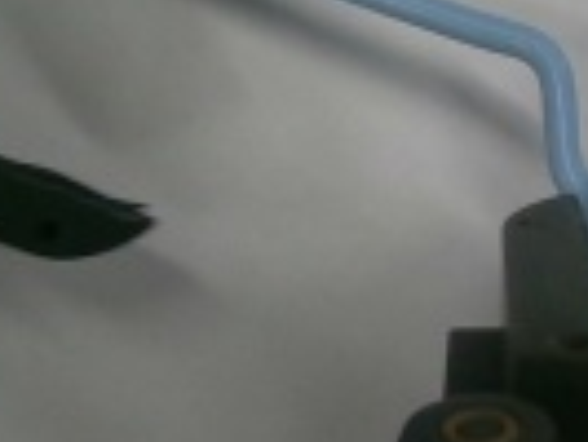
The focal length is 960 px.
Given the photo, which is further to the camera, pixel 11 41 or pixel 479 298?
pixel 11 41

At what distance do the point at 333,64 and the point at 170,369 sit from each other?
0.051m

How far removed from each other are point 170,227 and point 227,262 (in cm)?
1.0

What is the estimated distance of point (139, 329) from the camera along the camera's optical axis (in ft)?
0.491

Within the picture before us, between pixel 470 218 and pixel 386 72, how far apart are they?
0.024 meters

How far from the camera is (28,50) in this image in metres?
0.158

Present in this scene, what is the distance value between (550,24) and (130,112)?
63mm

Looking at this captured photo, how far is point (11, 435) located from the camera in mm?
155

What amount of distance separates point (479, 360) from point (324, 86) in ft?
0.226

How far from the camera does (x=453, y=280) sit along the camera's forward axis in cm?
13.5

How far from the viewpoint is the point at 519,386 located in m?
0.071

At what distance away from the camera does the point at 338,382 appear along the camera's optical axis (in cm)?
14.0

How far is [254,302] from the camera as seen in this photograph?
14.4 centimetres

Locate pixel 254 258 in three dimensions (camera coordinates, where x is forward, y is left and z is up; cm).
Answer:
(14.5, 0.5, -0.6)

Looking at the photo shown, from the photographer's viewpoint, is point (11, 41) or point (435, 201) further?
point (11, 41)

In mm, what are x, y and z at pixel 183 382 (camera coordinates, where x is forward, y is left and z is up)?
(147, 15, -24)

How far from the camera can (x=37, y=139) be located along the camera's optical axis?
0.156 meters

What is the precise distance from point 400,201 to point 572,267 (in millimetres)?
56

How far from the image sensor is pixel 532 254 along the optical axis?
0.286 feet

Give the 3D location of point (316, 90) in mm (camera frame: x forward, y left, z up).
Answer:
(143, -4, 19)
